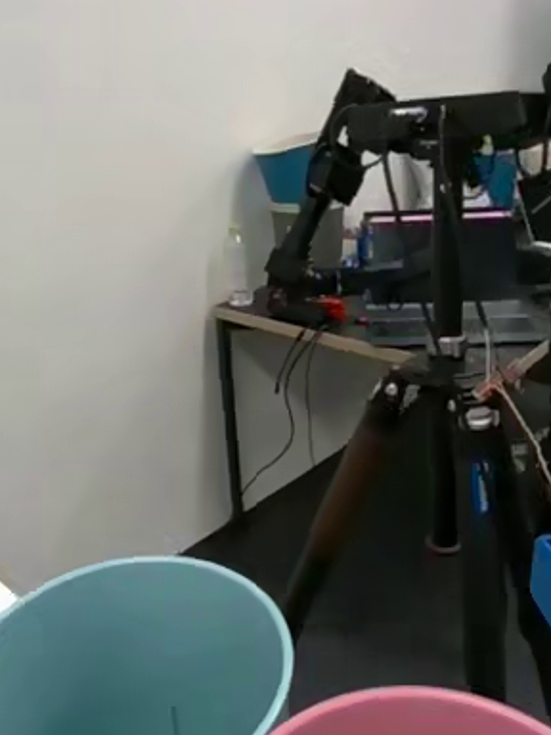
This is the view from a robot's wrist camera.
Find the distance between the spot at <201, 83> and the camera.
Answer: About 175.0 cm from the camera.
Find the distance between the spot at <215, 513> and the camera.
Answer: About 214.2 cm from the camera.
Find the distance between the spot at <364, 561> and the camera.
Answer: About 205.5 cm from the camera.
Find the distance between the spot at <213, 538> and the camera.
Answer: About 215.8 cm from the camera.
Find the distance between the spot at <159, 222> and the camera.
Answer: About 175.9 cm from the camera.
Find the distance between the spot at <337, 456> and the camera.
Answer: About 250.6 cm from the camera.
